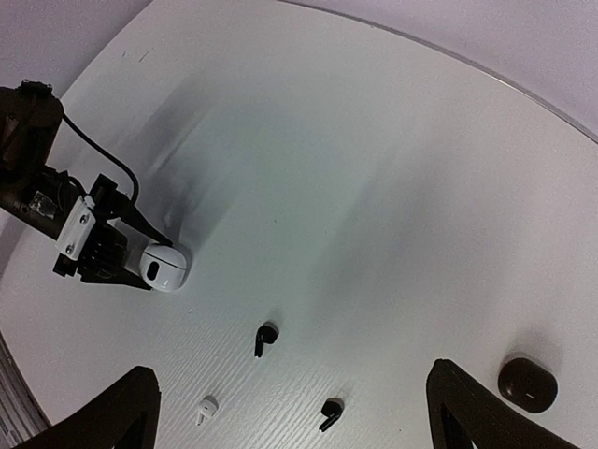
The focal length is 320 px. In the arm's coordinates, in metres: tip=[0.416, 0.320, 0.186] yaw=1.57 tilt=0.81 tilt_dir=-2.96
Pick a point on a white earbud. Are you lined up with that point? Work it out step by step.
White earbud: at (208, 406)
Where the gripper would land if lowered straight down: (332, 351)
Error right in the image ≈ -0.118 m
Error up in the image ≈ -0.056 m
Image right, in the arm's axes = (cos(yaw), sin(yaw)) = (cos(1.57), sin(1.57)) = (0.001, 1.000)
Image up, in the arm's axes = (-sin(yaw), cos(yaw)) = (-1.000, 0.001)
Move = error right · image right + error up · image up = -0.118 · (0.001, 1.000) + (-0.056) · (-1.000, 0.001) = (0.056, -0.118) m
Target = tip + move = (0.416, 0.320) + (0.056, -0.118) = (0.472, 0.202) m
Length of the move = √(0.056² + (-0.118)²) = 0.131 m
Lined up (within 0.02 m)? 0.131 ≥ 0.02, so no
